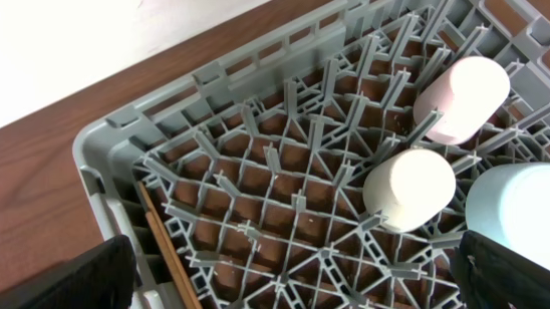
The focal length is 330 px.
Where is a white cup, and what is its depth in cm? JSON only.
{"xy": [408, 186], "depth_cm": 27.9}
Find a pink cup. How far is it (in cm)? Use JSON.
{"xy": [467, 93], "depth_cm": 30.9}
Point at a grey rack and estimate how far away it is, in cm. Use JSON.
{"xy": [253, 143], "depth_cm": 39.9}
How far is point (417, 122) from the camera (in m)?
0.393
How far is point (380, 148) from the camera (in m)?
0.354
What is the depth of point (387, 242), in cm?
35.4
